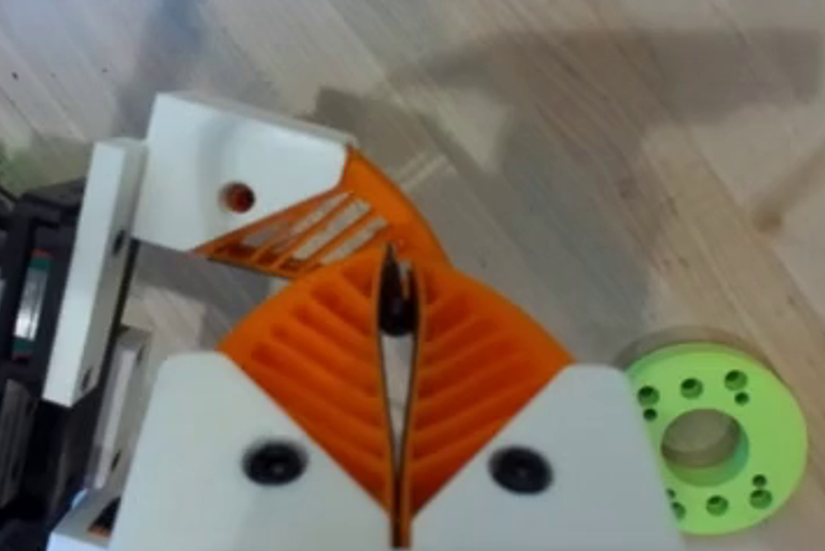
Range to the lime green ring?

37 centimetres

